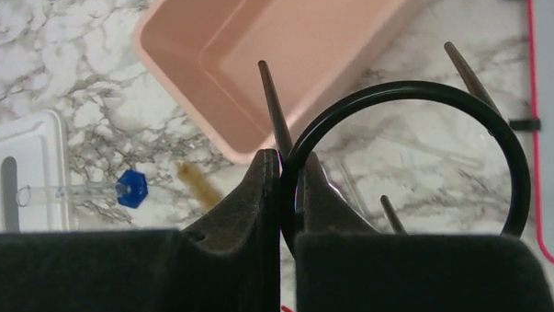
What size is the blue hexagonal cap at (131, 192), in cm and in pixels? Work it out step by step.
True span ≈ 5.4 cm
Endpoints: (131, 169), (131, 207)
Span in the image = 207 - 169 = 38 px
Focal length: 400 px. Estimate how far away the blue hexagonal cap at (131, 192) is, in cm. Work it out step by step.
Distance = focal length · true span / span in the image = 400 · 5.4 / 38 = 56.8 cm
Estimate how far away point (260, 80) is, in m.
0.54
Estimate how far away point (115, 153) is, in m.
0.60
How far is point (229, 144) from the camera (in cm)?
37.8
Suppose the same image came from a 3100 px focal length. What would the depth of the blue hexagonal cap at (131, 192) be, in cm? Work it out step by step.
Distance = focal length · true span / span in the image = 3100 · 5.4 / 38 = 440.5 cm
